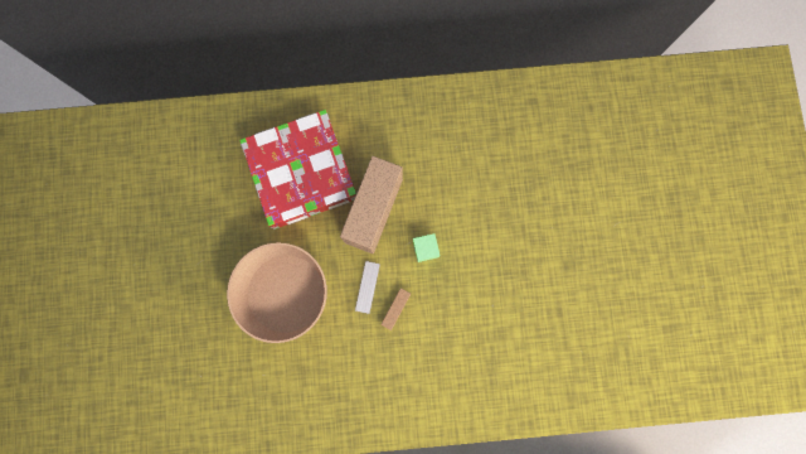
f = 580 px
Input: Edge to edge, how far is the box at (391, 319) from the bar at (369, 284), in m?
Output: 0.023 m
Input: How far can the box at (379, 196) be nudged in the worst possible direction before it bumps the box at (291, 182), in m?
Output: 0.007 m
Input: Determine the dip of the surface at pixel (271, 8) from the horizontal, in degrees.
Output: 90 deg
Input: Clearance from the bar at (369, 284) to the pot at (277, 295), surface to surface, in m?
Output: 0.047 m
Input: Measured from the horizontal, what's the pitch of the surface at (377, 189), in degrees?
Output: 0 deg
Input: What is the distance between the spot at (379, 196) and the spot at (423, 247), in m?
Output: 0.105 m
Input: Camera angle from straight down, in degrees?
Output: 8 deg
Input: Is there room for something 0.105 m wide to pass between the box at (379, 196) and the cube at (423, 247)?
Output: nope
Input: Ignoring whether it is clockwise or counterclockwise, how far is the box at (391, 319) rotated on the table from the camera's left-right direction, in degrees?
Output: 62 deg
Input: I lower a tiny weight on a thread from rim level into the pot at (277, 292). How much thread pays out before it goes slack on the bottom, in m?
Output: 0.062 m
